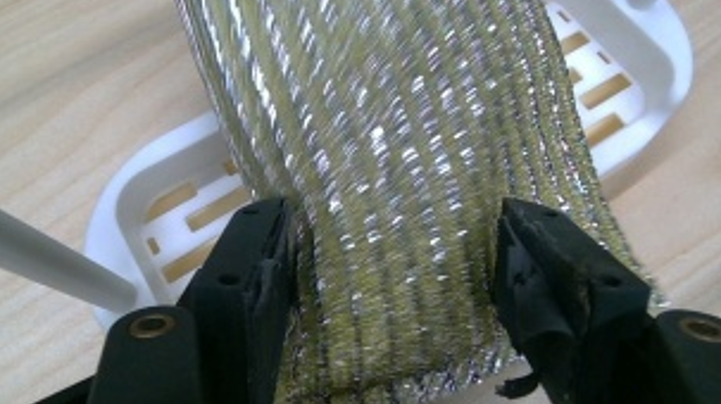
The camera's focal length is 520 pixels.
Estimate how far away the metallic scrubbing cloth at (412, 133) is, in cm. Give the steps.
Real size ≈ 6.7 cm
Endpoints: (244, 178), (571, 92)
Apparent size = sqrt((571 - 244)^2 + (178 - 92)^2) = 338 px
Distance = focal length * real size / apparent size = 520 * 6.7 / 338 = 10.3 cm
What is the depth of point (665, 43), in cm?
13.6
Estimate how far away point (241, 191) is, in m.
0.139
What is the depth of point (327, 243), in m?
0.093
